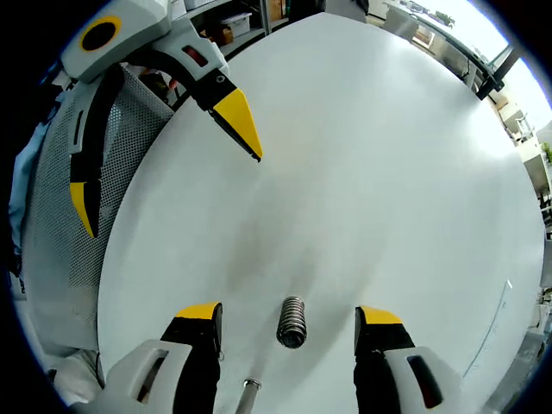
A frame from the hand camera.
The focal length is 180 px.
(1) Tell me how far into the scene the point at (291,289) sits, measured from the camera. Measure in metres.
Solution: Depth: 0.136 m.
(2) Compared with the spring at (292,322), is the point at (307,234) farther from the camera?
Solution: yes
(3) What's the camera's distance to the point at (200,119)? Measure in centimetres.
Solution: Estimated at 16.5 cm.
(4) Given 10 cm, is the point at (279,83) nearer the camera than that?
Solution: no
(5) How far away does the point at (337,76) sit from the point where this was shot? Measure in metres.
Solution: 0.169 m or so.
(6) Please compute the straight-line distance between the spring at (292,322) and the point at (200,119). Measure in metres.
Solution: Close to 0.207 m.
